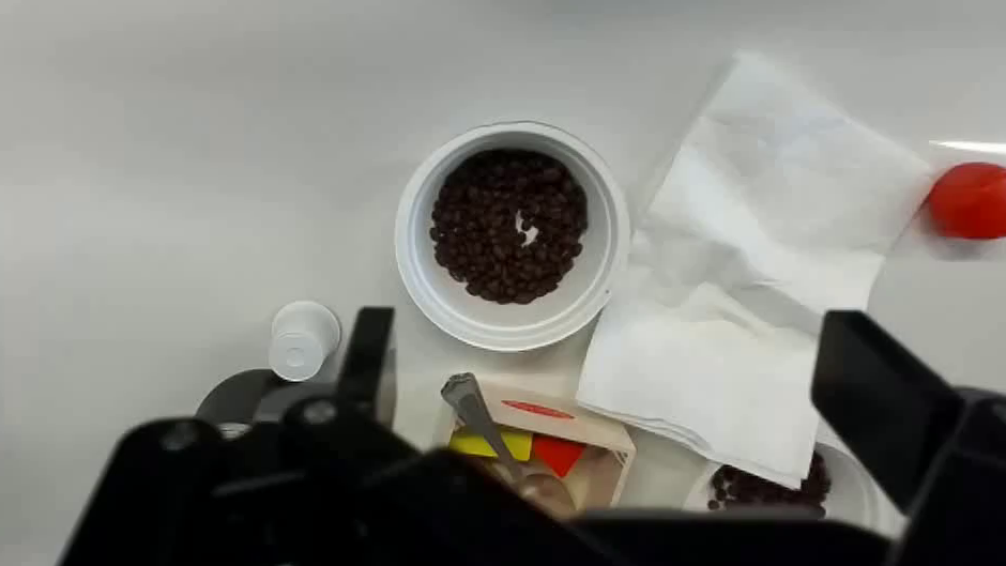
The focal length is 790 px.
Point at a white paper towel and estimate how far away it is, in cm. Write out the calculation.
Pixel: (789, 195)
Edges: (682, 441), (827, 102)
Apparent span = sqrt((827 - 682)^2 + (441 - 102)^2) = 369 px
True span ≈ 26.0 cm
Depth = focal length * true span / apparent span = 790 * 26.0 / 369 = 55.7 cm
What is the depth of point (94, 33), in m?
0.533
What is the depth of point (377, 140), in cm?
55.4
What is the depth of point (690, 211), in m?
0.556
